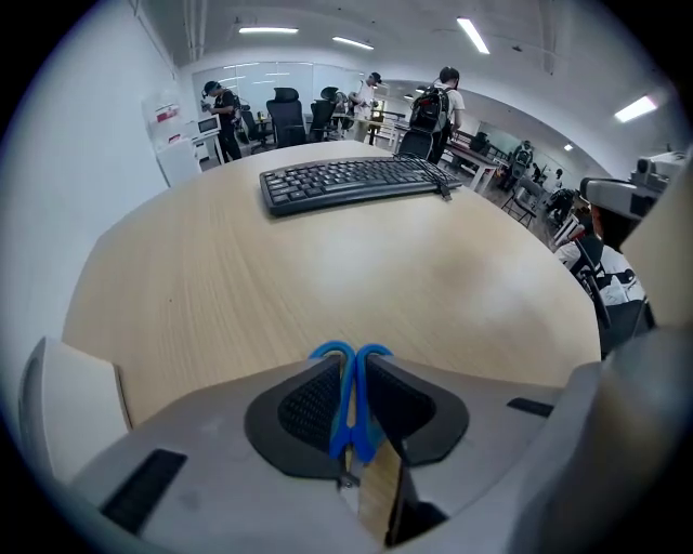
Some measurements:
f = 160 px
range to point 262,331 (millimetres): 118
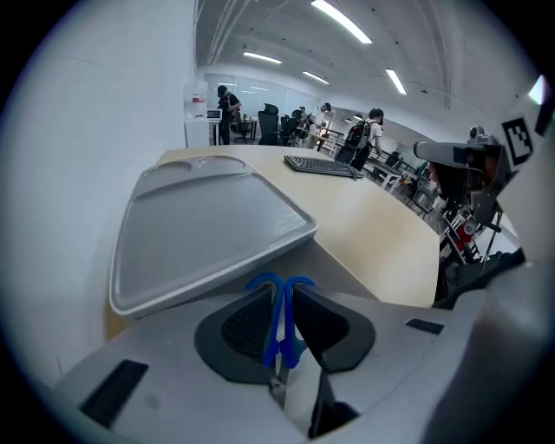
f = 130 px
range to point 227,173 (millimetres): 187
